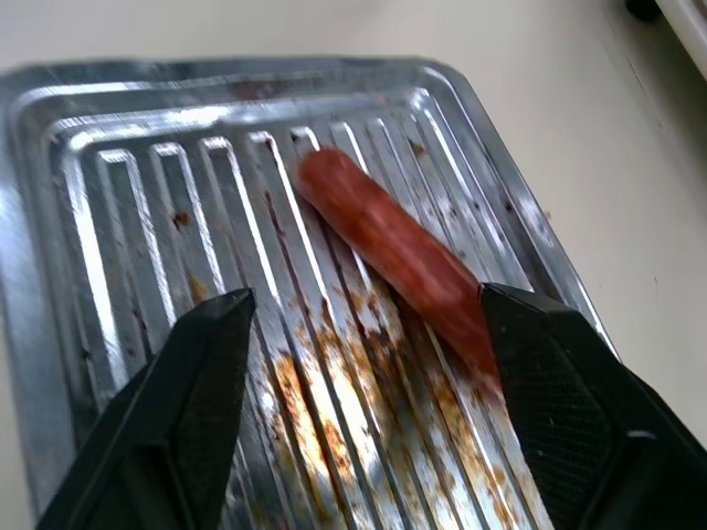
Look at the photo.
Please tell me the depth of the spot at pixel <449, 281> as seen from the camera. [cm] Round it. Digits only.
12
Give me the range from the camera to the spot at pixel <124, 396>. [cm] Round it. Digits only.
6
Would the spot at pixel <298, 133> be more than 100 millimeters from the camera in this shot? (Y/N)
Y.
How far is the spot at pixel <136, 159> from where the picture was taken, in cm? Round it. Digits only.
12
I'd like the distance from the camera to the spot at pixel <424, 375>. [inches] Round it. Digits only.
5
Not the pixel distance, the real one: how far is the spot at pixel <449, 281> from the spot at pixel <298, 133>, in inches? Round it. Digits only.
3
